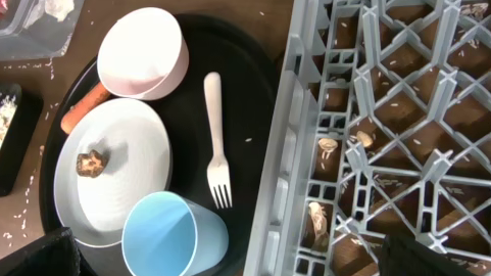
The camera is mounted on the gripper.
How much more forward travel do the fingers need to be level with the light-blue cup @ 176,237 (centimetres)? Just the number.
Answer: 19.0
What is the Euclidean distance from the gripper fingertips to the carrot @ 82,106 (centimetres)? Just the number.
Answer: 42.0
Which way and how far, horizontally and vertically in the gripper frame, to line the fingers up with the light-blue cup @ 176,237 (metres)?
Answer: left by 0.050 / down by 0.175
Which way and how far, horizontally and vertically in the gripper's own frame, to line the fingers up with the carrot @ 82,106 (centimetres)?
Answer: left by 20.0 / down by 9.6
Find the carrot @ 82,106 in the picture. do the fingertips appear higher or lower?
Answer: lower
